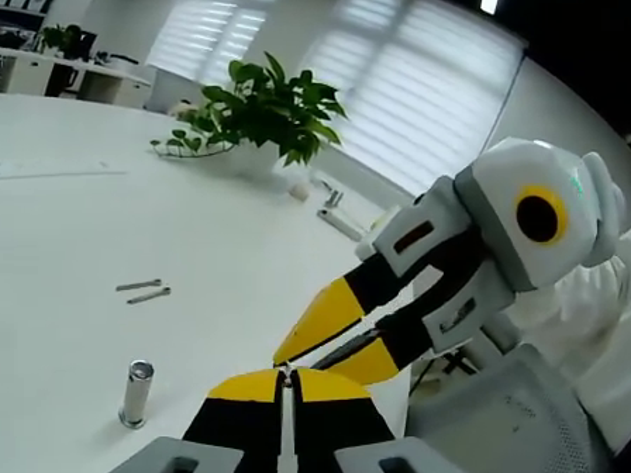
Q: Which is the more faraway one, pixel (164, 142) or pixel (385, 203)?
A: pixel (385, 203)
Q: How much distance separates the camera from pixel (148, 194)?
A: 0.427 m
Q: Could you tell me how far apart pixel (103, 107) and pixel (148, 194) really are?
A: 0.664 m
Q: What's the depth of pixel (499, 446) in this frame?
A: 0.186 m
Q: What's the distance from my viewpoint to pixel (103, 107)?
A: 0.757 m
